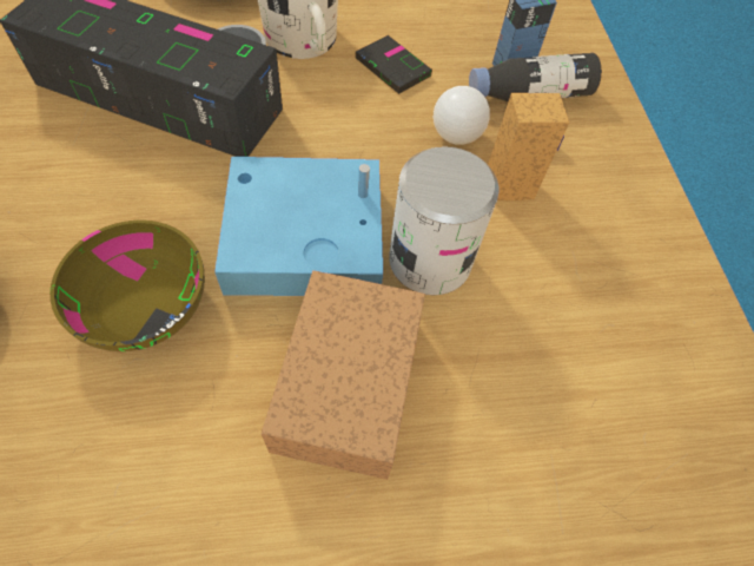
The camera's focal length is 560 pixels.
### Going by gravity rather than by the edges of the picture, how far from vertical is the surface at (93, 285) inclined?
47°.

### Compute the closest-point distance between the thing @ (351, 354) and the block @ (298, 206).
0.006m.

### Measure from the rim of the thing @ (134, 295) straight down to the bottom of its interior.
0.037m.

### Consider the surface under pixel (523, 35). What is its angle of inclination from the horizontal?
90°.

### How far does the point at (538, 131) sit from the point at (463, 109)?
0.094m.

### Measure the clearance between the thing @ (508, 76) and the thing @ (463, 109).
0.018m.

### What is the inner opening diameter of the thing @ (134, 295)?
0.107m.

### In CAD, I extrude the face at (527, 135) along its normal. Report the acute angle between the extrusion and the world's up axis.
90°.

